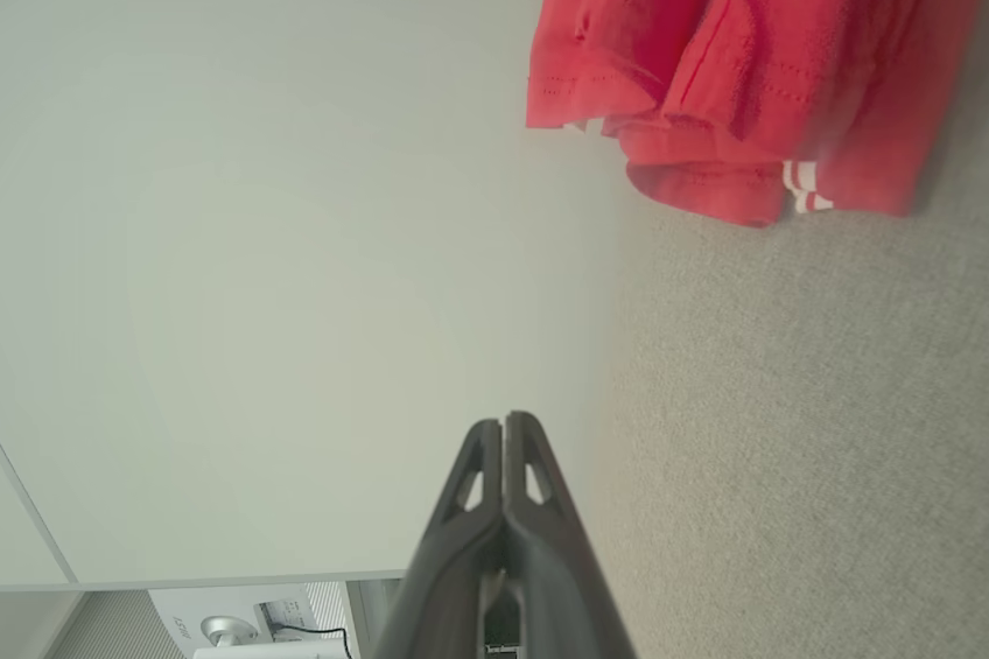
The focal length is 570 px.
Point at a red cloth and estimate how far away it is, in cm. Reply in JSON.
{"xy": [751, 35], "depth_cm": 14.0}
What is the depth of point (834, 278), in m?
0.186
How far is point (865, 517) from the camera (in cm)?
17.6
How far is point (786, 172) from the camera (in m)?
0.201
